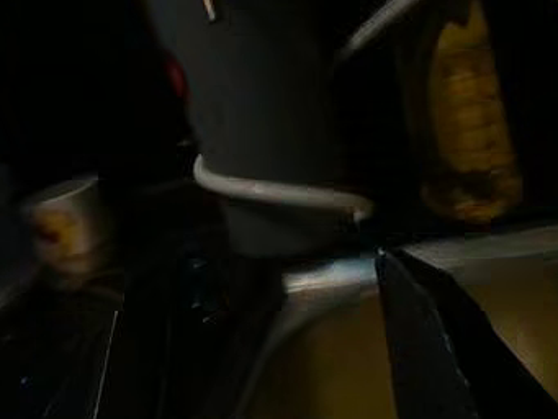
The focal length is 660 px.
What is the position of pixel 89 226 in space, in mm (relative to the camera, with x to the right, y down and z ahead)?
(-171, 15, 586)

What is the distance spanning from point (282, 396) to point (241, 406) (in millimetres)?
32

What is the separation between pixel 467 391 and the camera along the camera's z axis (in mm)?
76

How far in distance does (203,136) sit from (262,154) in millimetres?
48

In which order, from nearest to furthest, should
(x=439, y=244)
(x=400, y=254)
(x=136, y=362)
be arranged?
(x=136, y=362) < (x=400, y=254) < (x=439, y=244)

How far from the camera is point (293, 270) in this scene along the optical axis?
0.441 meters

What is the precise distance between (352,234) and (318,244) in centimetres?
2.7

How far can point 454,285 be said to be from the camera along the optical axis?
98mm

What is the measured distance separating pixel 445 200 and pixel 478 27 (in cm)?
12.1

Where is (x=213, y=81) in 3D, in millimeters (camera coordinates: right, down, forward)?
(-45, -89, 448)

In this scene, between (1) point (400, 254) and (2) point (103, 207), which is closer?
(1) point (400, 254)

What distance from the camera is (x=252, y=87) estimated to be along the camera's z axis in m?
0.445

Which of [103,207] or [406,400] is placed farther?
[103,207]

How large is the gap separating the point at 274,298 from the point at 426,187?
15.1 centimetres

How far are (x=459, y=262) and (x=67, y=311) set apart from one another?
1.001ft

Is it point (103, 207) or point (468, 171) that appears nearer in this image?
point (468, 171)

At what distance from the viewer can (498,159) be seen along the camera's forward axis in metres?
0.471

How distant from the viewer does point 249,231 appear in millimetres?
477

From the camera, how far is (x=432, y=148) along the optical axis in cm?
48.1

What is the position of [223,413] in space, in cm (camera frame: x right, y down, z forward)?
(-3.0, 10.7, 35.6)

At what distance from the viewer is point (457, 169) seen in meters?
0.475

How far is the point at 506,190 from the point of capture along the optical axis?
469mm

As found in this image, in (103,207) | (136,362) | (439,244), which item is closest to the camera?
(136,362)
